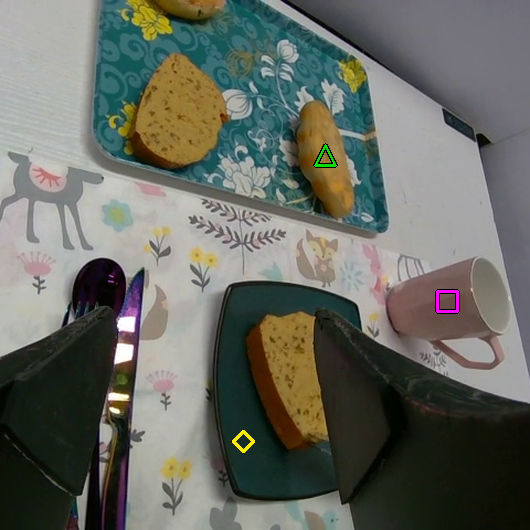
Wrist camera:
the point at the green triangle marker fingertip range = 357 millimetres.
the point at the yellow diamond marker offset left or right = Right by 17 millimetres.
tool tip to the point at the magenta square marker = 379 millimetres.
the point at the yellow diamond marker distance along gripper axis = 30 millimetres.
